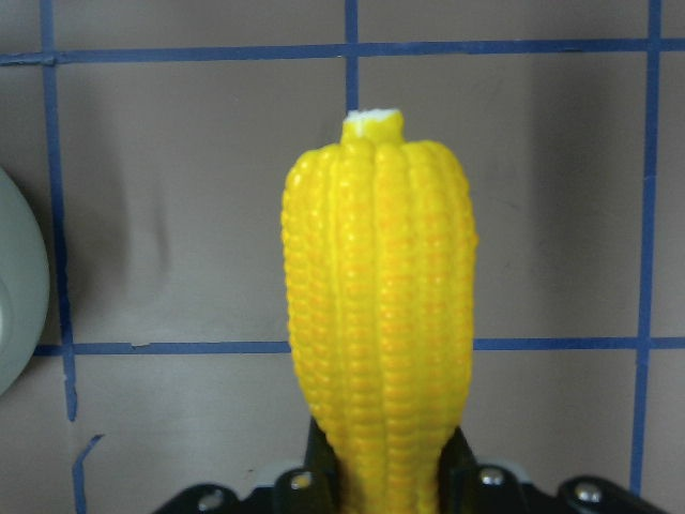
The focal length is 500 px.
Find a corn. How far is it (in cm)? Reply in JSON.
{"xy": [381, 240], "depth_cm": 12.0}
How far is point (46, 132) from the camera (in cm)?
39.7
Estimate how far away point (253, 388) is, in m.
0.420
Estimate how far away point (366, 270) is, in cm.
12.1
